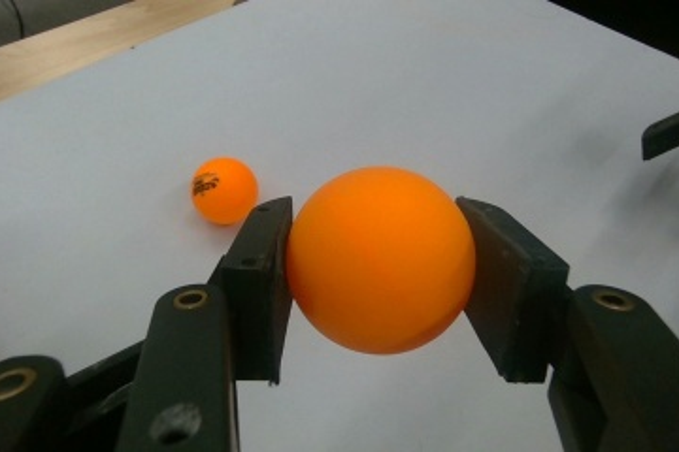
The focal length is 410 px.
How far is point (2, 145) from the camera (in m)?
0.281
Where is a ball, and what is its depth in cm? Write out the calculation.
Position in the image: (225, 181)
Edges: (200, 213), (246, 168)
Apparent size = sqrt((246 - 200)^2 + (213 - 168)^2) = 64 px
True size ≈ 3.7 cm
Depth = focal length * true size / apparent size = 410 * 3.7 / 64 = 23.7 cm
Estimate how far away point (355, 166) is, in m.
0.296
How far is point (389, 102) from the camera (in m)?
0.339
